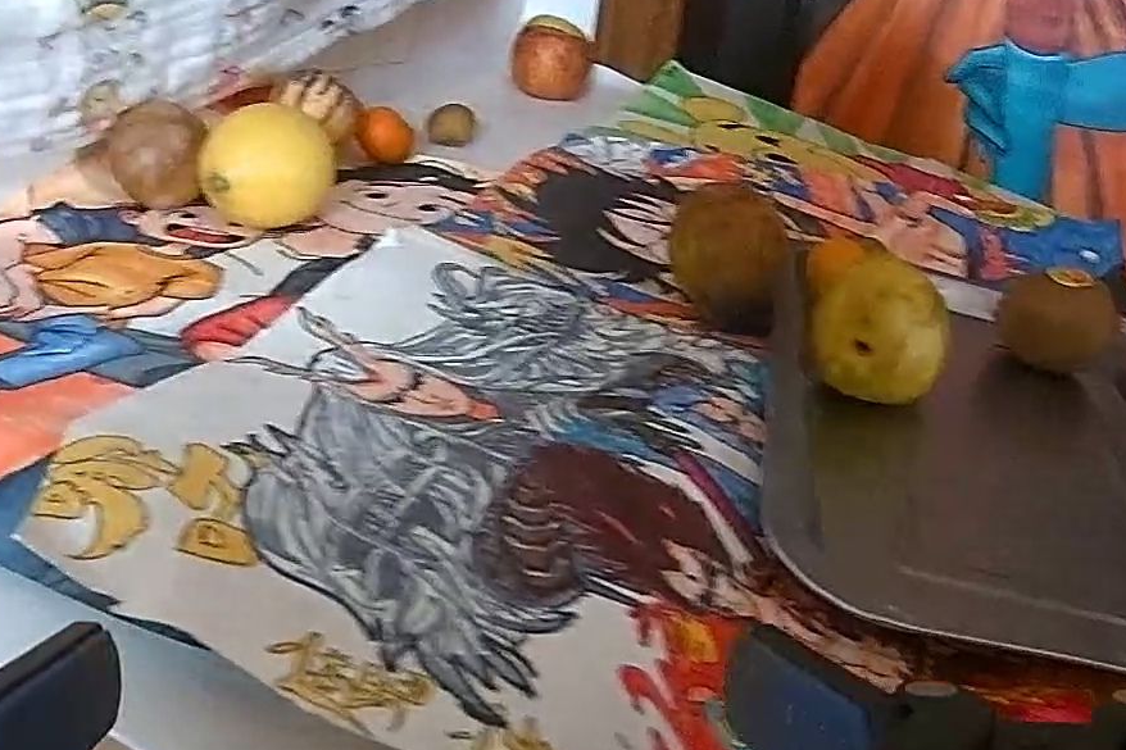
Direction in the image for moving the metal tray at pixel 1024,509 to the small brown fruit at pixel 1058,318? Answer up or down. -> Up
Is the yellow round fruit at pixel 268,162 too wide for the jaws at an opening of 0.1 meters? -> No
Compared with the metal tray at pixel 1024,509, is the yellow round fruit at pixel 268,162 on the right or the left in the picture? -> Left
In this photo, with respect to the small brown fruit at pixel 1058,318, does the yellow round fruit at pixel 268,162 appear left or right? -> Left
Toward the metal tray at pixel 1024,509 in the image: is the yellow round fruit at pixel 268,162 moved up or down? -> Down
